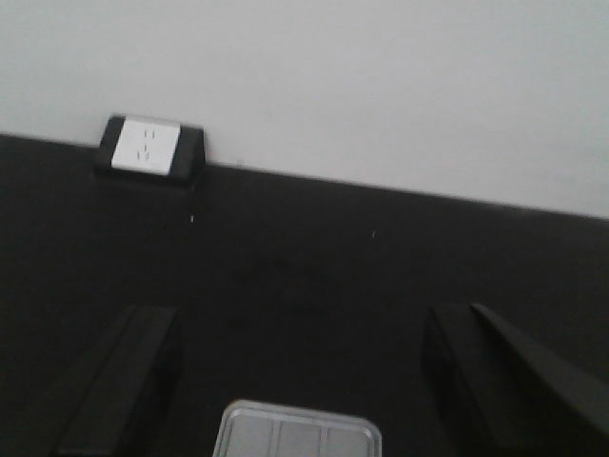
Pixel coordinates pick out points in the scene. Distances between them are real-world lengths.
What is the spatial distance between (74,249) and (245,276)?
22.0 cm

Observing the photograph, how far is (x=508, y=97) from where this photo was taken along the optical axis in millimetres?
676

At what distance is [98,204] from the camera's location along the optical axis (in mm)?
678

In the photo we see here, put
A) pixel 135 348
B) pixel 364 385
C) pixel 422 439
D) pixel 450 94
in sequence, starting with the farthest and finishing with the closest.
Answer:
pixel 450 94 > pixel 364 385 > pixel 422 439 > pixel 135 348

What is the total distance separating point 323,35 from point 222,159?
263 millimetres

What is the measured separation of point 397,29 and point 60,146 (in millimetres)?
569

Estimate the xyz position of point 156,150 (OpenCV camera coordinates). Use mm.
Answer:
(-226, -97, 722)

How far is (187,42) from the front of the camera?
0.678m

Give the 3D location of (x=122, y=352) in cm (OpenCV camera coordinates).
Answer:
(-3.7, 2.8, 9.5)

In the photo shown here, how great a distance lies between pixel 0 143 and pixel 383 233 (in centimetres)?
63.9

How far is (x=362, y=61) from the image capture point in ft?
2.190

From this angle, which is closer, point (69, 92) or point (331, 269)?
point (331, 269)

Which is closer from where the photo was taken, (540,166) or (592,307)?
(592,307)

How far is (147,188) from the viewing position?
0.720m

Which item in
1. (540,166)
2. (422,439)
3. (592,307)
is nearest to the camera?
(422,439)

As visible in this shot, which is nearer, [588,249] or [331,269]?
[331,269]

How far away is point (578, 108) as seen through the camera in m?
0.673

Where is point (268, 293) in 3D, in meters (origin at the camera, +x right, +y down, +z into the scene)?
(-0.044, 0.097, 0.574)

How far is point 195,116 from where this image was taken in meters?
0.746

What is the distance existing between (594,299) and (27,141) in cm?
88.9

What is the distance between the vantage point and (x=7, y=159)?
0.746 m

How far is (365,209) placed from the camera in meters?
0.726

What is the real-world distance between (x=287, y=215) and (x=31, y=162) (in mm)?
415
